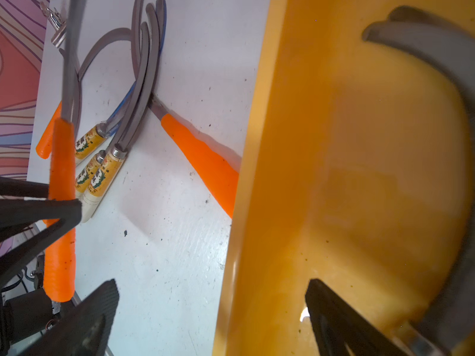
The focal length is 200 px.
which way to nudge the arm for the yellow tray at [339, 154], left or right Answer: Right, as far as I can tell.
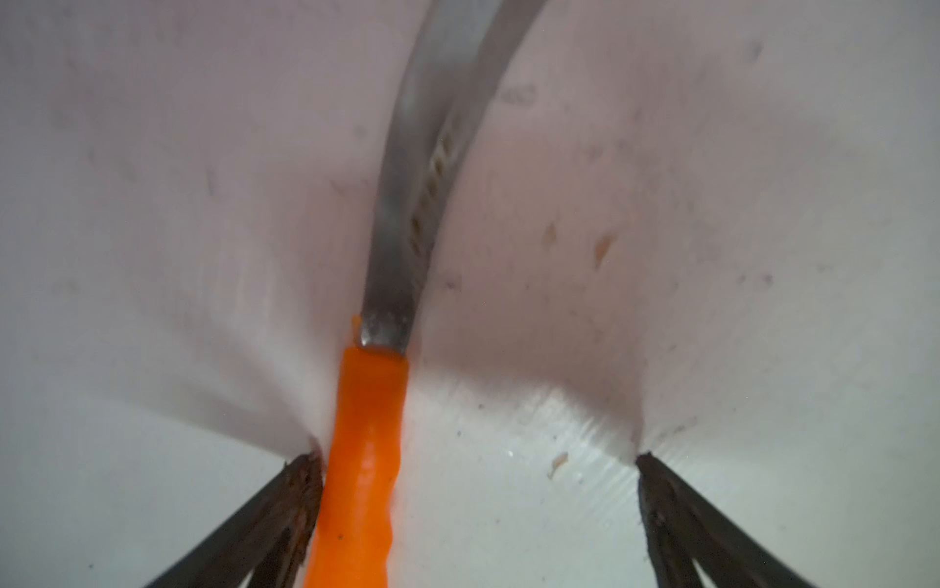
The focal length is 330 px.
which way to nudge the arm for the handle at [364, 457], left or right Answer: Left, as far as I can tell.
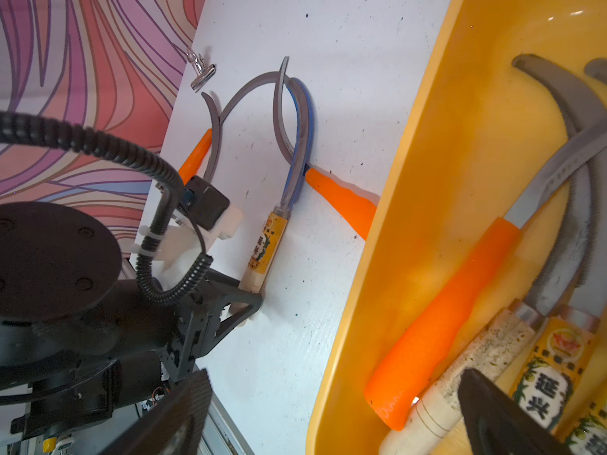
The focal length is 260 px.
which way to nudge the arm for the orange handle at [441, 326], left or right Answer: Right, as far as I can tell.
